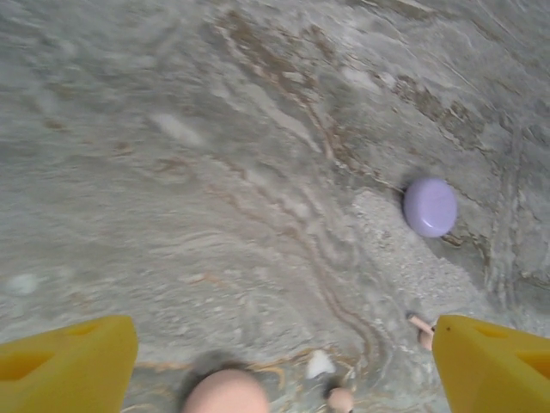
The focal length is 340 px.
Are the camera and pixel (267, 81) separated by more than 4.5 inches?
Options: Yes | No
Yes
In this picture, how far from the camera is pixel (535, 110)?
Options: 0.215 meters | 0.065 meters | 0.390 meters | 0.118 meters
0.390 meters
